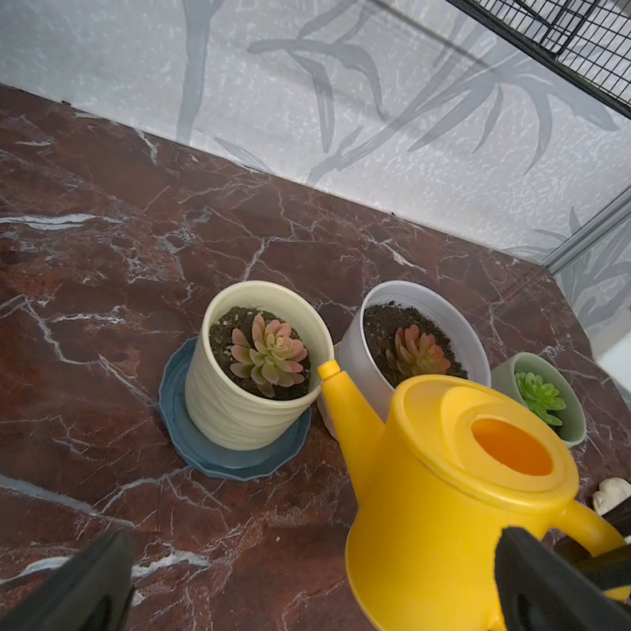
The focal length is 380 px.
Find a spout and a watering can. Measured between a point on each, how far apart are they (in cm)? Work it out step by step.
Spout: at (359, 426), depth ≈ 24.6 cm
Watering can: at (464, 468), depth ≈ 16.9 cm
Offset across the image ≈ 3.7 cm
Depth offset = 24.6 - 16.9 = 7.7 cm
Distance = sqrt(offset across the image^2 + depth offset^2) = sqrt(3.7^2 + 7.7^2) = 8.5 cm
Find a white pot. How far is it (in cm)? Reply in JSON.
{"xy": [243, 422], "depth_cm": 27.3}
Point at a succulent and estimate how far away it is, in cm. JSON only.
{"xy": [269, 360], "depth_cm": 28.6}
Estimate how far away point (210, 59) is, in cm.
47.2
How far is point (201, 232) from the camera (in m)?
0.445
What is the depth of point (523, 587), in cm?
8.4
